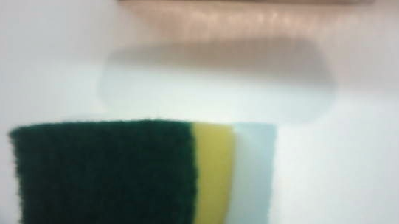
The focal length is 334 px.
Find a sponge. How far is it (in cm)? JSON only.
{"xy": [110, 210], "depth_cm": 9.6}
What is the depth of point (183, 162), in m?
0.086
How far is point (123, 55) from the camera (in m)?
0.135
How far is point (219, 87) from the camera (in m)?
0.114
